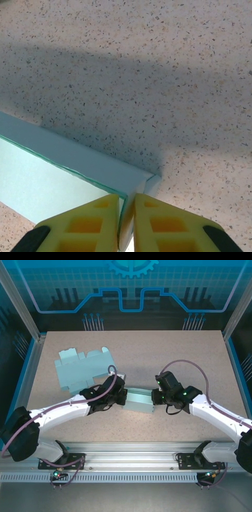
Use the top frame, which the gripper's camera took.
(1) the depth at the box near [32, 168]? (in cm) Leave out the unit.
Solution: 11.7
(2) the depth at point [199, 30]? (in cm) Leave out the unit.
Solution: 21.3
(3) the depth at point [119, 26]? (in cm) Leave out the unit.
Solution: 23.6
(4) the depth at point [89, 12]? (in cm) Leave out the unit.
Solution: 24.8
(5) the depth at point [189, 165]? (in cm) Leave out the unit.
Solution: 20.0
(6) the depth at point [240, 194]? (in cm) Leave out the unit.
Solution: 18.7
